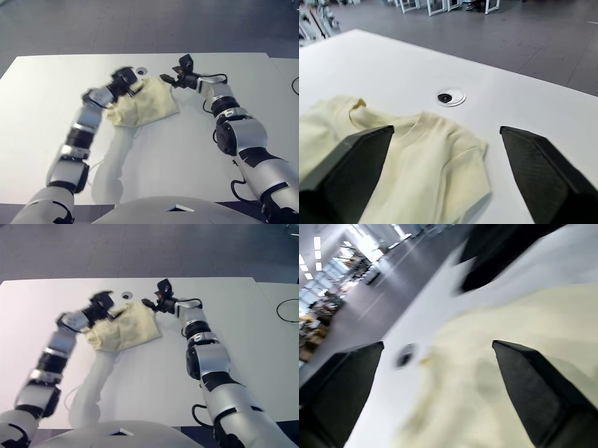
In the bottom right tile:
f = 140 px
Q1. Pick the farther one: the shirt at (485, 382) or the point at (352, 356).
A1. The shirt at (485, 382).

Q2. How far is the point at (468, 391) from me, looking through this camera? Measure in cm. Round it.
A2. 18 centimetres.

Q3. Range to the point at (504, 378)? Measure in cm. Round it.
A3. 9 centimetres.

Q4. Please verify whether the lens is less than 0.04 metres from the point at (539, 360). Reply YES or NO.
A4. NO.

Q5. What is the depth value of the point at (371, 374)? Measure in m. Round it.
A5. 0.08 metres.

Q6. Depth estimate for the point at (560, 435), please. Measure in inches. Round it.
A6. 2 inches.

